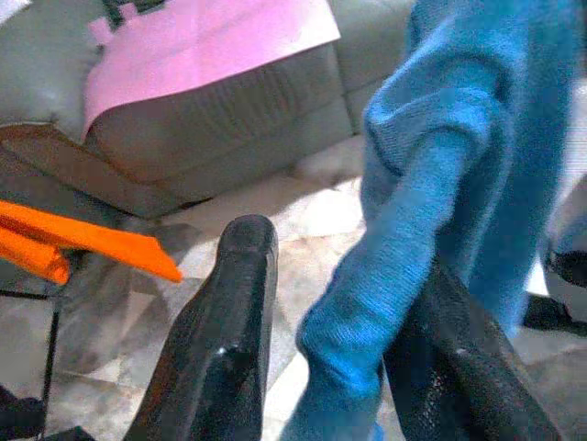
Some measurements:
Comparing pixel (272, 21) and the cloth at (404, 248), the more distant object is pixel (272, 21).
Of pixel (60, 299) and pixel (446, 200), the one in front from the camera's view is pixel (446, 200).
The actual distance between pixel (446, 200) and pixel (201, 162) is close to 84 cm.
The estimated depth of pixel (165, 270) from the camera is 78 cm.
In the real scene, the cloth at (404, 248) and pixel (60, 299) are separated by 133 cm, point to point.
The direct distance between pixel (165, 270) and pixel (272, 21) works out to 54 cm.
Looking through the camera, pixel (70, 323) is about 109 cm away.
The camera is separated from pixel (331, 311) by 7 cm.
